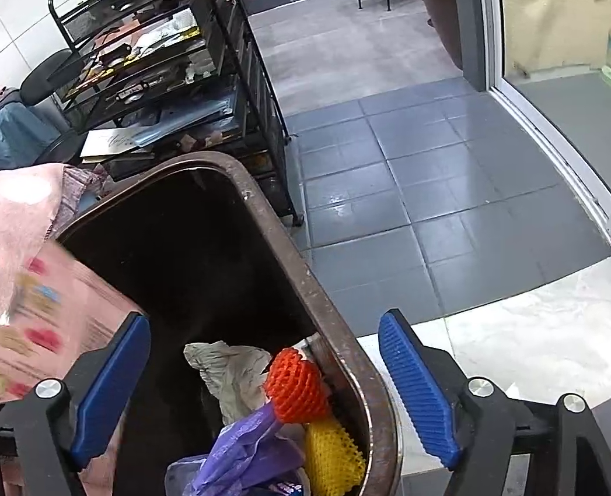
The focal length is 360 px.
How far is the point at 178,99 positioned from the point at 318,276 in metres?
0.583

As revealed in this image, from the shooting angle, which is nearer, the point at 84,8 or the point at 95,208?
the point at 95,208

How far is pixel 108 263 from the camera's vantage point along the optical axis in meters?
0.301

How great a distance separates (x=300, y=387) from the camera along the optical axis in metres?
0.314

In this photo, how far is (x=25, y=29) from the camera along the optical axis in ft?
2.785

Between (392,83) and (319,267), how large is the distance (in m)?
1.229

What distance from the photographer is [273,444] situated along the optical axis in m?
0.327

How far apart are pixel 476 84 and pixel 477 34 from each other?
252 millimetres

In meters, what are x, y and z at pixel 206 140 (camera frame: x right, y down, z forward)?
(-0.194, -0.214, 0.670)

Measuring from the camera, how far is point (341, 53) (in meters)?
2.106

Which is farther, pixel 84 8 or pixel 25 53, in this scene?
pixel 25 53

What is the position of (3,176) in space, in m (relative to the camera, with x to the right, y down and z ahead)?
(-0.378, -0.085, 0.328)

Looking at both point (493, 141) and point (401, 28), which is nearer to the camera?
point (493, 141)

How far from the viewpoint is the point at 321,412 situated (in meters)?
0.326

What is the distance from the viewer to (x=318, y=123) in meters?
1.472

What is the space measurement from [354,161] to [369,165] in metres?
0.065

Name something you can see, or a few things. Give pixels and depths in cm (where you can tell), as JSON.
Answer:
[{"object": "purple bag", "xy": [240, 460], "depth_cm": 27.9}, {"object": "orange net", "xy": [297, 387]}, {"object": "crumpled paper", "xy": [229, 372], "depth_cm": 41.4}, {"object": "yellow net", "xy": [331, 457]}, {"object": "dark brown bin", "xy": [374, 407], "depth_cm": 13.3}, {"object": "black wire rack", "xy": [164, 63]}]

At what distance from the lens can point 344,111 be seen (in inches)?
58.19
